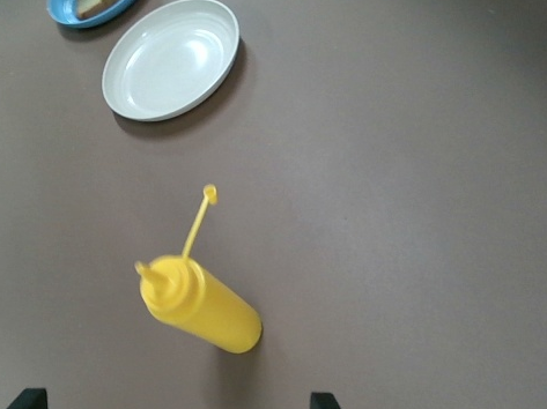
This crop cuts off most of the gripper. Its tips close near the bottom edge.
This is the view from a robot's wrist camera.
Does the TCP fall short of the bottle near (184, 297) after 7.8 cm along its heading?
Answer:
yes
